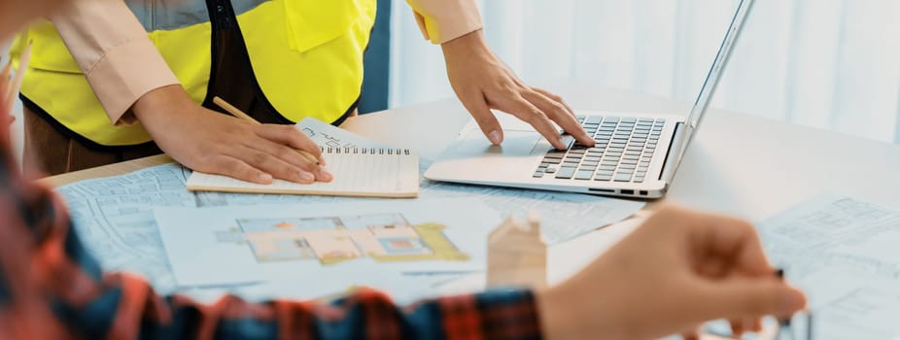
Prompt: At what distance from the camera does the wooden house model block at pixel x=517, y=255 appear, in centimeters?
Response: 114.5 cm.

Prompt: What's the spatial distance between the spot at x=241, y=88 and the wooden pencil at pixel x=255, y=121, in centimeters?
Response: 13.2 cm.

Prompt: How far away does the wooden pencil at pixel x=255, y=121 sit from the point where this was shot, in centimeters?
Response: 148.6 cm.

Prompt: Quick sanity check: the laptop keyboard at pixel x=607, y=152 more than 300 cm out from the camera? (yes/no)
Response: No.

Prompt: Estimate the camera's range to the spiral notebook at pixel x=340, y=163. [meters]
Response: 1.465 m.

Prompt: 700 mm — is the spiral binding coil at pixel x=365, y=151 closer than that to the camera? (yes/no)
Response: No.

